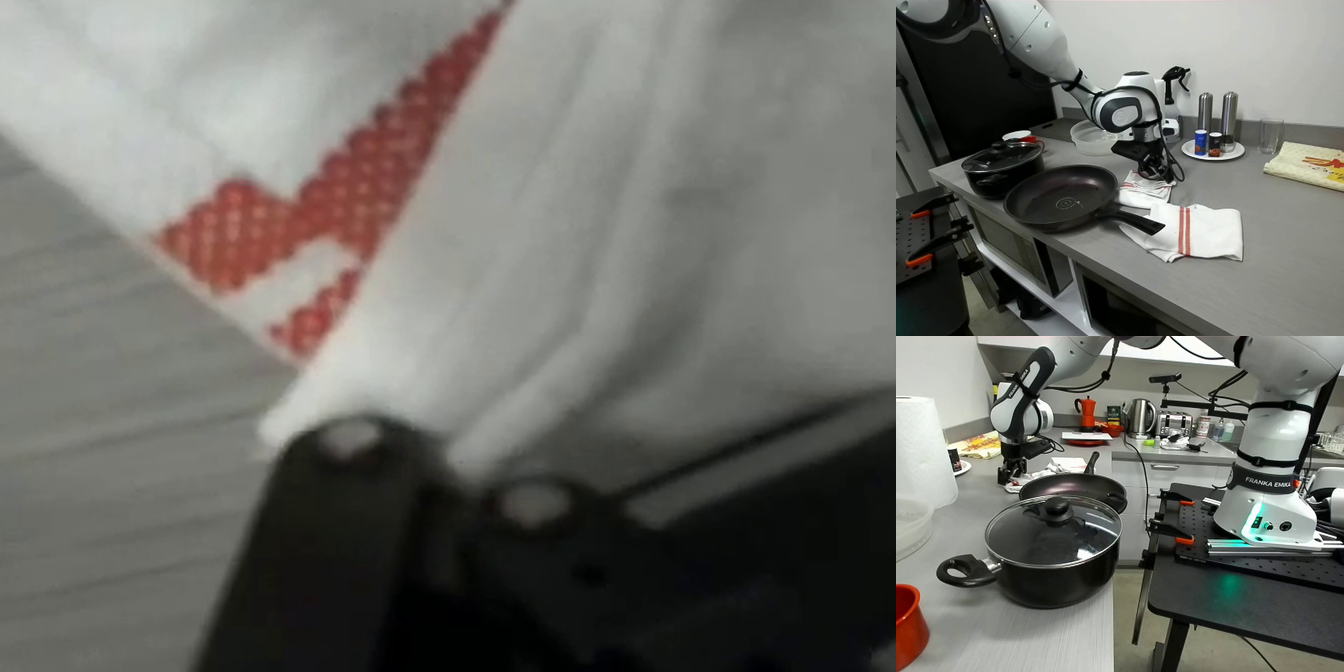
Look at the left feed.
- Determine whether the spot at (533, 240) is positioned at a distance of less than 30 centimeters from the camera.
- yes
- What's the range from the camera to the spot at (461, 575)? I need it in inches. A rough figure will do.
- 5 inches
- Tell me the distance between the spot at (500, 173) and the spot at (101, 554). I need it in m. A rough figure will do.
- 0.07 meters
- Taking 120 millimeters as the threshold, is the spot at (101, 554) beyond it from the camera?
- yes
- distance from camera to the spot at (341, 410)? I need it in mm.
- 141 millimeters
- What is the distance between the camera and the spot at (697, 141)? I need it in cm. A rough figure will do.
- 13 centimeters
